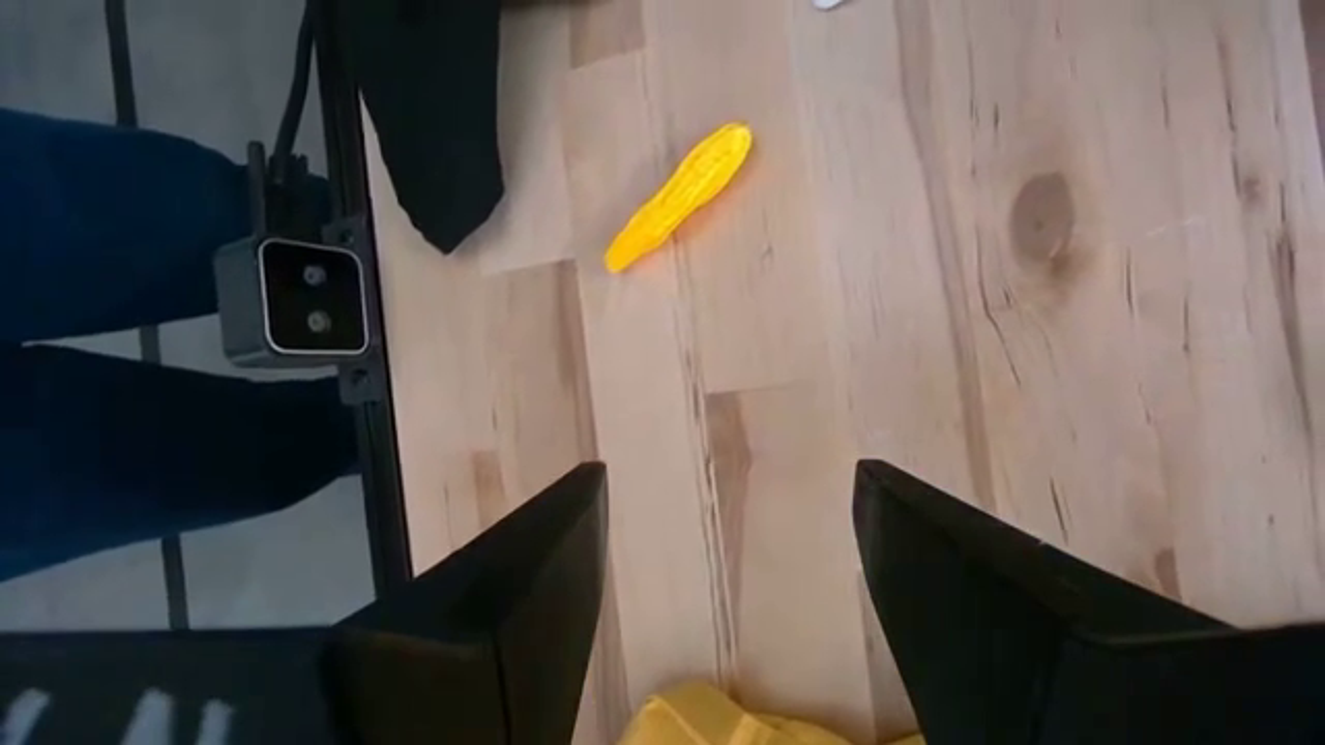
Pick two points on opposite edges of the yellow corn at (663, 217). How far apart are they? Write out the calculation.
Real size: about 6.6 cm
Opposite edges: (615, 272), (746, 126)
Size in the image = sqrt((746 - 615)^2 + (272 - 126)^2) = 196 px
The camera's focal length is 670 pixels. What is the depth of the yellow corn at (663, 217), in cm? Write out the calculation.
Distance = focal length * real size / size in the image = 670 * 6.6 / 196 = 22.6 cm
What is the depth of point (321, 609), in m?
1.32
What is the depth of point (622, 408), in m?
0.24
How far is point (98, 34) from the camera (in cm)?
162.7
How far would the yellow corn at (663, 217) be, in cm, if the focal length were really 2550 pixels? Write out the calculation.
Distance = focal length * real size / size in the image = 2550 * 6.6 / 196 = 85.9 cm
